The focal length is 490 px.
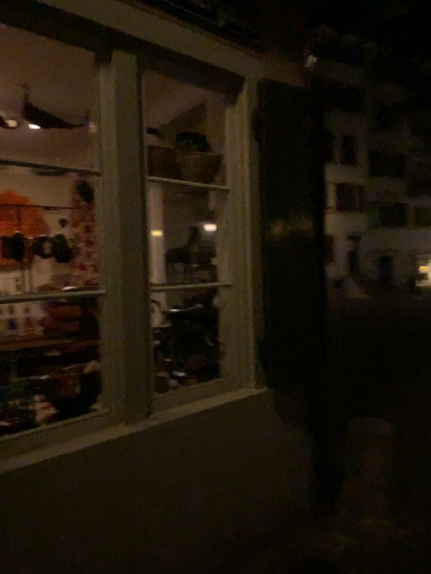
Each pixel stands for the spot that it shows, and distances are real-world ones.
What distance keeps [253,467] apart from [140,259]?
120cm

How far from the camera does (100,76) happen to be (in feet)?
6.37

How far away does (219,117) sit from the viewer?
2.93 m

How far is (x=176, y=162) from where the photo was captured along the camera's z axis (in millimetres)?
2267

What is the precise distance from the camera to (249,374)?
2.44 meters

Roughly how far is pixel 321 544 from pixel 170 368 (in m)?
1.15

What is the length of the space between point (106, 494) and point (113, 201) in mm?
1120

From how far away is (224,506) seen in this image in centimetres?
227

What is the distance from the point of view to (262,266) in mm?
2411

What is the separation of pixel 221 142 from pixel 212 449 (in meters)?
1.73

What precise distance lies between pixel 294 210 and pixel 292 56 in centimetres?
88

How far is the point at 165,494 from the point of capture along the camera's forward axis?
201 cm

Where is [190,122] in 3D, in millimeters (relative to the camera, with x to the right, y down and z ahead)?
(-175, -1152, 3376)

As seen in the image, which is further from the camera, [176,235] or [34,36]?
[176,235]

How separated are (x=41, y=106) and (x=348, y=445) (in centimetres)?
282

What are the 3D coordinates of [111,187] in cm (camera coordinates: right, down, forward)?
(-42, -40, 193)

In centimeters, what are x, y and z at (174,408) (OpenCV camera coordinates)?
(-18, 53, 211)

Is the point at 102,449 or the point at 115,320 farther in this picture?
the point at 115,320

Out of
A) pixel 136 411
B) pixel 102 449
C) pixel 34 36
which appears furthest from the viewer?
pixel 34 36

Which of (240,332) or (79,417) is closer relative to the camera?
(79,417)

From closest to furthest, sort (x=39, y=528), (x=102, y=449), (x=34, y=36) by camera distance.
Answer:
(x=39, y=528), (x=102, y=449), (x=34, y=36)

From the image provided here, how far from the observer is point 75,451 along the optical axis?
5.64ft

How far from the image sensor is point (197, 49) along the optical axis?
2.14 m
